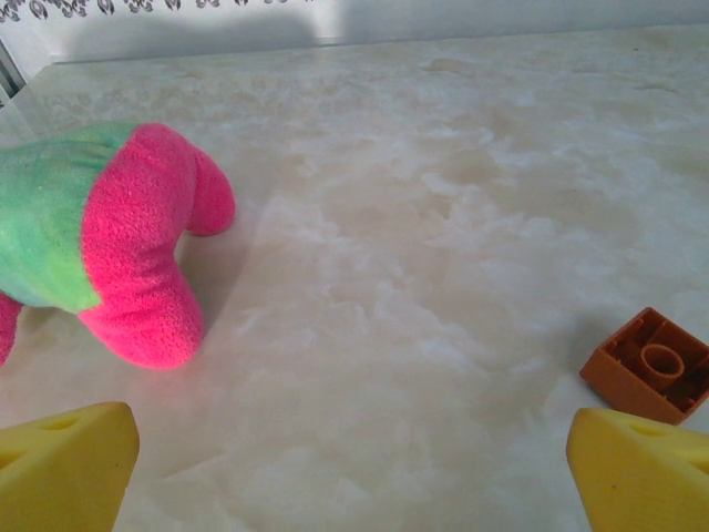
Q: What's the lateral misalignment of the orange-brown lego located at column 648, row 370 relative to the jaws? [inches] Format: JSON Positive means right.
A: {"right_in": 4.0}
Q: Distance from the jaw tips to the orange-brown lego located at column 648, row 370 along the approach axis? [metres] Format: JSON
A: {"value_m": 0.048}
